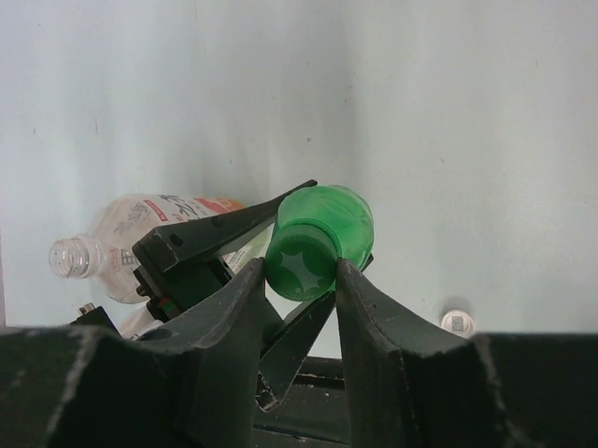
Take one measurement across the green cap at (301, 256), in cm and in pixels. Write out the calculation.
True size ≈ 3.1 cm
Opposite edges: (301, 225), (301, 301)
Apparent size = 301 − 225 = 76 px
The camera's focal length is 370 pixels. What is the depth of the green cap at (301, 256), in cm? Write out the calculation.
Distance from the camera = focal length × true size ÷ apparent size = 370 × 3.1 ÷ 76 = 15.1 cm
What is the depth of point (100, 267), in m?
0.258
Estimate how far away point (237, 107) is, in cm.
44.6
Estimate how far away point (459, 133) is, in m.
0.355
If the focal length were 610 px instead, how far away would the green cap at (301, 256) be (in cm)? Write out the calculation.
Distance from the camera = focal length × true size ÷ apparent size = 610 × 3.1 ÷ 76 = 24.9 cm
